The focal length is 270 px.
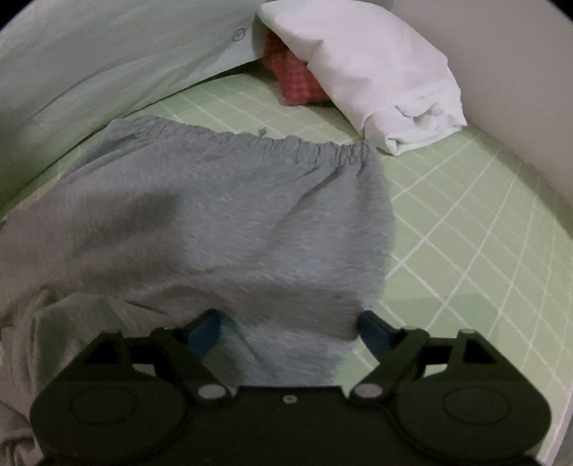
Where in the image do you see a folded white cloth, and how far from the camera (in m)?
(376, 71), 0.261 m

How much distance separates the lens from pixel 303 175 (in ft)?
0.647

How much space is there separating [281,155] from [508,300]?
0.228 meters

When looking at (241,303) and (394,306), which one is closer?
(241,303)

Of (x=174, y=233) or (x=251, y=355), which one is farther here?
(x=174, y=233)

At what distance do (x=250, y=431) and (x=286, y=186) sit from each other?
0.542ft

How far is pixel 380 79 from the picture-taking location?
0.256 meters

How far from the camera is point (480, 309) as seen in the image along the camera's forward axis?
0.530 feet

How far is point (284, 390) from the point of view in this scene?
5.6cm

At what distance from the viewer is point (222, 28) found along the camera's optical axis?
293 millimetres

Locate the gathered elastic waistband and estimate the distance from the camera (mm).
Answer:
(272, 143), 216 mm

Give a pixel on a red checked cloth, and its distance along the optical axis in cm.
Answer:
[297,82], 31.3 cm

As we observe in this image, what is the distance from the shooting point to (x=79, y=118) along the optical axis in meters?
0.238

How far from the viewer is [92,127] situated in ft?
0.888

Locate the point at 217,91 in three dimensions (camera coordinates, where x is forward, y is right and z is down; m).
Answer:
(0.366, -0.120, -0.255)

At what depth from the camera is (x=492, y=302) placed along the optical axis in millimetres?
165

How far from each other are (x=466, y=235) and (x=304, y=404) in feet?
0.732

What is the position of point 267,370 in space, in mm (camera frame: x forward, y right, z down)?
(117, -12, 57)

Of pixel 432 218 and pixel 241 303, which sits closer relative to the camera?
pixel 241 303

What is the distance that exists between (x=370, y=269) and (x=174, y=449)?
132mm
